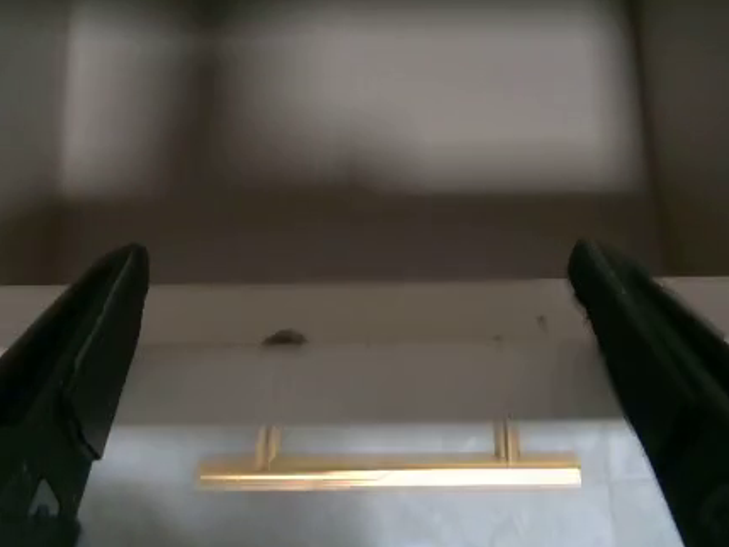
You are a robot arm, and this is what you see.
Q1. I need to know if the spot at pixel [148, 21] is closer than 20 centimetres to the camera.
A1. No

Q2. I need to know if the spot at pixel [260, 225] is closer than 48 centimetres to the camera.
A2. Yes

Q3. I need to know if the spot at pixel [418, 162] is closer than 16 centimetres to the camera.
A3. No

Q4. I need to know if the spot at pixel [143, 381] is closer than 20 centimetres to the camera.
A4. Yes

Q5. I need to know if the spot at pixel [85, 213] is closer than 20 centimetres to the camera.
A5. No

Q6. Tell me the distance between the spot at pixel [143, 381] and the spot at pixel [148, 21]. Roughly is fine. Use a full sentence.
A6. The Euclidean distance from the spot at pixel [143, 381] to the spot at pixel [148, 21] measures 27 centimetres.

